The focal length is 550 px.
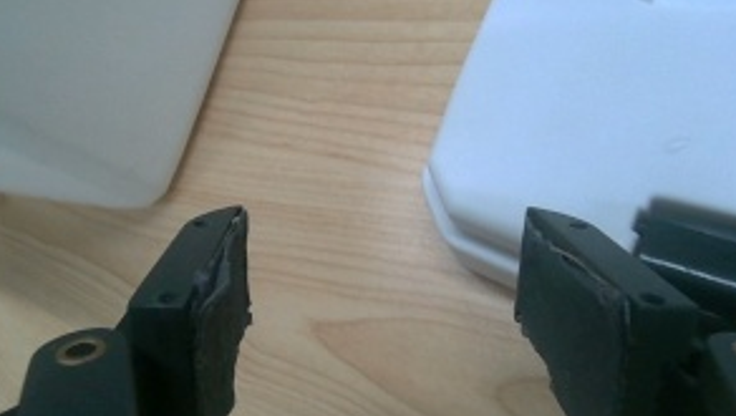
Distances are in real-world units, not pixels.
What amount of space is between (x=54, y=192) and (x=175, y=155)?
54 mm

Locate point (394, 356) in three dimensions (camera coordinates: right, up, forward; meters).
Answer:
(0.007, -0.042, 0.154)

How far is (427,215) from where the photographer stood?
16.4cm

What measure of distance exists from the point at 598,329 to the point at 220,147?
0.170 metres

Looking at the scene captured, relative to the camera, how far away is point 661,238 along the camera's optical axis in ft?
0.349

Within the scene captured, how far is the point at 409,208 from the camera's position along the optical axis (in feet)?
0.552

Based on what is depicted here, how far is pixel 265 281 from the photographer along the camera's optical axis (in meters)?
0.182

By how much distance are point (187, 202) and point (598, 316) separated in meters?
0.171

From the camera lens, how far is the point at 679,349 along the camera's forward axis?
7.0 cm

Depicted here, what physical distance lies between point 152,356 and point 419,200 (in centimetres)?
11.0

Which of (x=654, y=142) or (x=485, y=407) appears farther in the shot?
(x=485, y=407)

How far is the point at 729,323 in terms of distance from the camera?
10.1 cm

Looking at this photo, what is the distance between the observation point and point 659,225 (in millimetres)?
108

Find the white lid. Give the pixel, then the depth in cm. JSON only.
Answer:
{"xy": [674, 66], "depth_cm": 11.8}

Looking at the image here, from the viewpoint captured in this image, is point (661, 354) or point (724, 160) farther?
point (724, 160)

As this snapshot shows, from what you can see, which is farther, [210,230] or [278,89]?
[278,89]

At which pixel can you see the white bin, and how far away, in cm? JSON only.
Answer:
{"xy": [41, 39], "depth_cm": 16.0}

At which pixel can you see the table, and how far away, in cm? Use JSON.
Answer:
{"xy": [346, 152], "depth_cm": 18.6}

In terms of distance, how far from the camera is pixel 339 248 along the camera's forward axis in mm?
174

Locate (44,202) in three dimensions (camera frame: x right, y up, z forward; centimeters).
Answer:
(-15.8, 0.2, 25.8)
